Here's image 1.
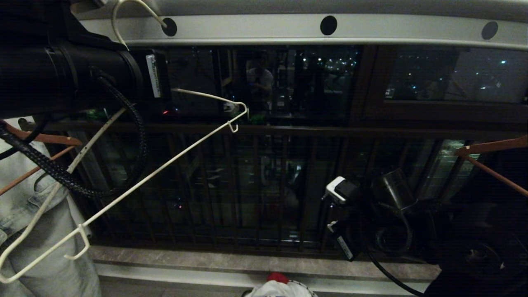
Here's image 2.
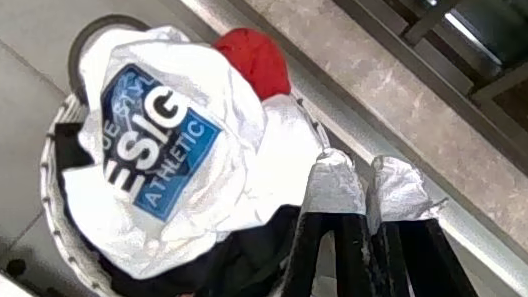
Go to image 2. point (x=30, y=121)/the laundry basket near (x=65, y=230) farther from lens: point (x=30, y=121)
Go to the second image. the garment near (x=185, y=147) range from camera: 69.9 cm
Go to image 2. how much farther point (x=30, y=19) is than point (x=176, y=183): 39.5 cm
